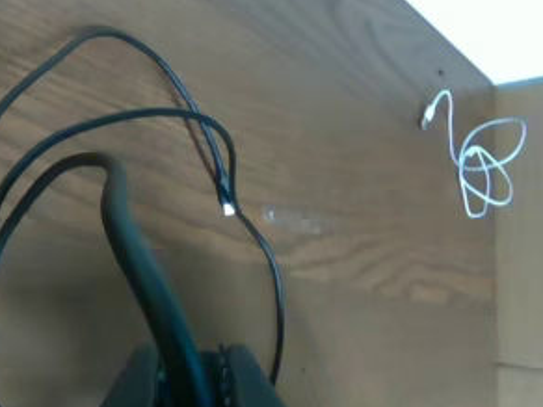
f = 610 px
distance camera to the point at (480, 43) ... 846 millimetres
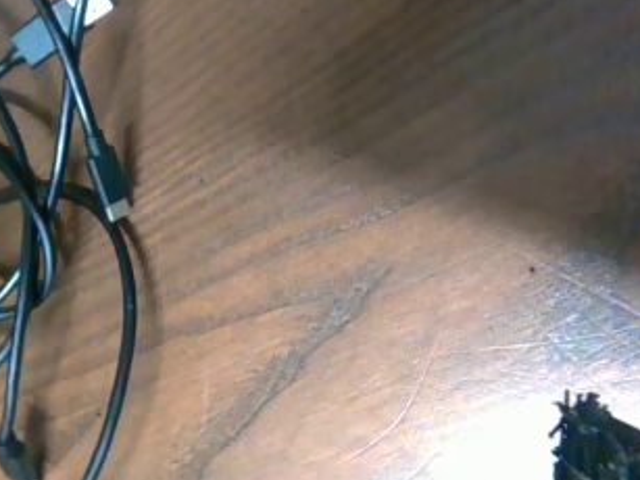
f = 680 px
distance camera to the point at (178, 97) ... 215 millimetres
